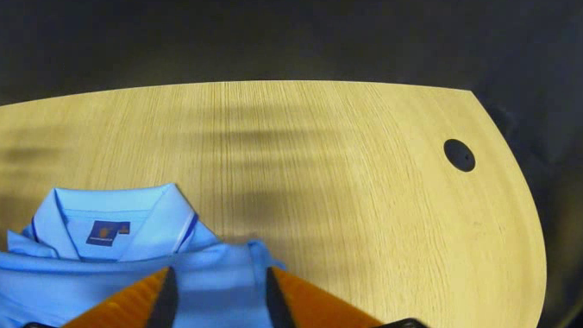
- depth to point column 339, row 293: 8.3 in
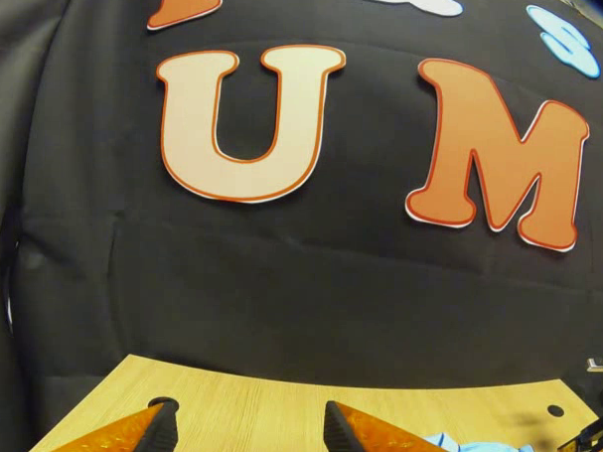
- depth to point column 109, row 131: 16.1 in
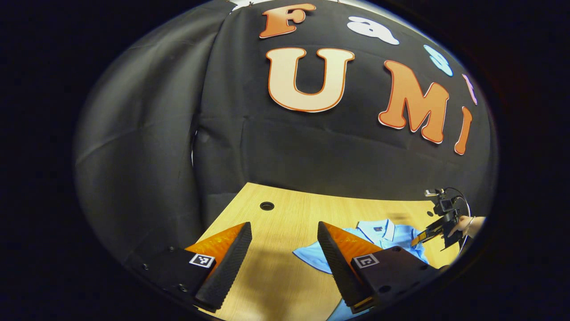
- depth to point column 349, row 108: 13.2 in
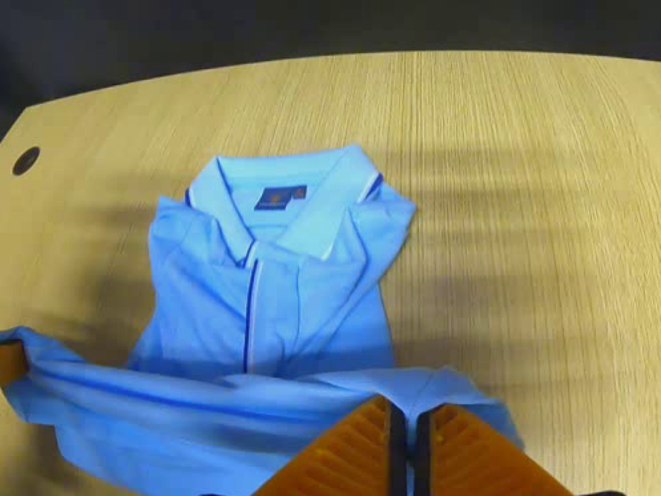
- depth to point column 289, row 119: 16.5 in
